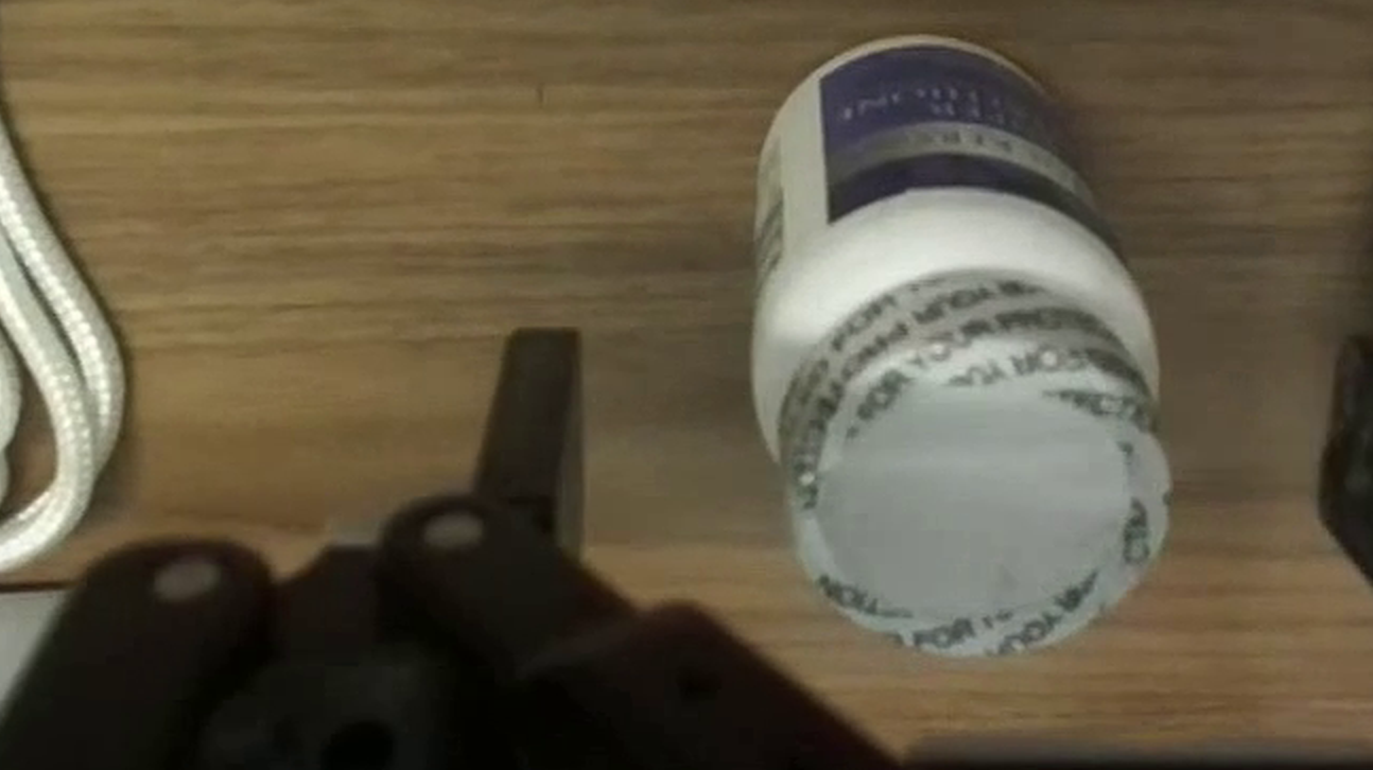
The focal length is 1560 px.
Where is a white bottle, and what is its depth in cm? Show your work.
Position in the image: (960, 315)
Edge pixels: (753, 364), (1152, 327)
Span in pixels = √((1152 - 753)² + (364 - 327)²) = 401 px
Real span ≈ 4.3 cm
Depth = focal length × real span / span in pixels = 1560 × 4.3 / 401 = 16.7 cm
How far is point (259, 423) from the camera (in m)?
0.261
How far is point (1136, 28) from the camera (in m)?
0.223
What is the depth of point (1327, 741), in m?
0.280
